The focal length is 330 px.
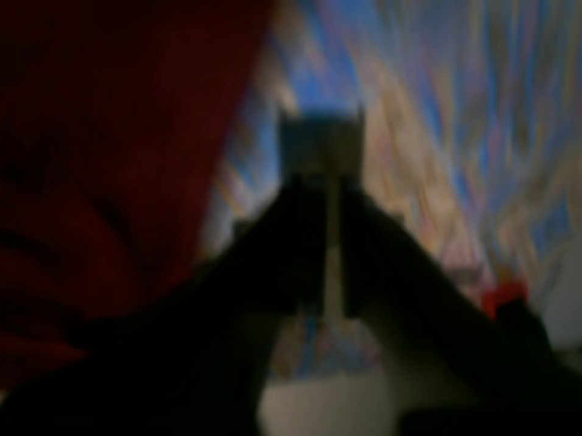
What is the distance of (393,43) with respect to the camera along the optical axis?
12.3cm

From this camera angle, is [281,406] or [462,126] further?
[281,406]

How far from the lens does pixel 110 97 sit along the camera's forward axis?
111 millimetres

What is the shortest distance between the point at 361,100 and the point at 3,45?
0.112 meters

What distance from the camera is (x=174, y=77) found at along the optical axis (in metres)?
0.113

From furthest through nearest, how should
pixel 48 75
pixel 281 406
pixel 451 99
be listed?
pixel 281 406 → pixel 451 99 → pixel 48 75

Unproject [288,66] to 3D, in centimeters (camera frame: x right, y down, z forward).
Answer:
(0.0, -5.4, 11.8)

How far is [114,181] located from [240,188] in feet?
0.139

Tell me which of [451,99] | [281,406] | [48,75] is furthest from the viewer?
[281,406]

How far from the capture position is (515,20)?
0.422ft

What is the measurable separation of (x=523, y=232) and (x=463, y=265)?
1.62 inches

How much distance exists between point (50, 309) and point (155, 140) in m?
0.072

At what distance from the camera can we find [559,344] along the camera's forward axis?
0.227m

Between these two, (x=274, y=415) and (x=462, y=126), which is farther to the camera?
(x=274, y=415)

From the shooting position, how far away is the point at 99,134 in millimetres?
115

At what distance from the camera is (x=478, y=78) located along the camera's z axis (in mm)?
135

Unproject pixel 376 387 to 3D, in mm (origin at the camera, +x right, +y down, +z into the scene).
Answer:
(52, 102, 195)

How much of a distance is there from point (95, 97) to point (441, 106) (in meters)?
0.128

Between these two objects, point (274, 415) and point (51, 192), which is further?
point (274, 415)

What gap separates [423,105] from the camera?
0.135 m

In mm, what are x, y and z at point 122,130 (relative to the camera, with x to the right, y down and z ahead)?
(-55, -29, 116)

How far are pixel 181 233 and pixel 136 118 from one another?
44 mm

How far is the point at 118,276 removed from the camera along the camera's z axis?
134mm
